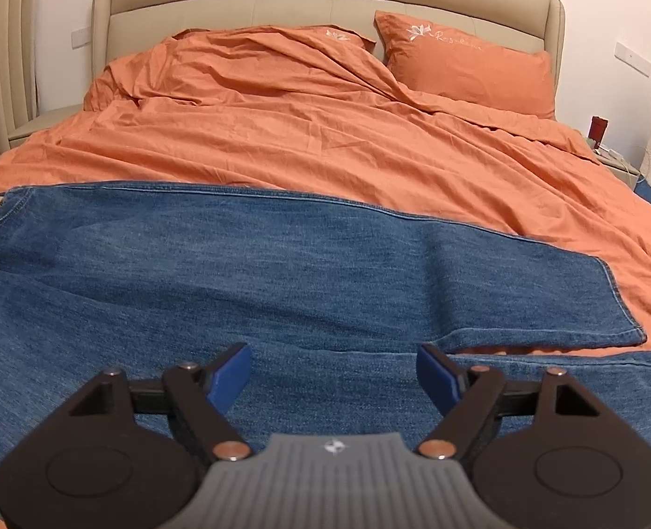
Query: dist pixel (466,199) to pixel (260,315)? Use cm. A rough figure will do. Leave out the unit.
Result: 32
Query: dist pixel (337,243) to pixel (253,341)? Use cm. A rough figure will do. Leave out the unit.
Result: 15
Query: dist pixel (378,376) to pixel (302,191)? Use cm. A rough figure will do. Leave out the unit.
Result: 28
Query: How much deeper does pixel (302,191) sit in the image than pixel (378,376)? Use cm. A rough figure will do. Leave out the unit.
Result: 21
Query: Which one is more in the foreground, pixel (337,243) or pixel (260,315)?
Result: pixel (260,315)
Query: How far away from the viewer does pixel (253,341) sit? Use cm. A rough figure will do. Leave out the unit.
Result: 24
Query: Pixel (466,199) is how far from the camera? Use cm. A rough figure will do. Leave out the unit.
Result: 44
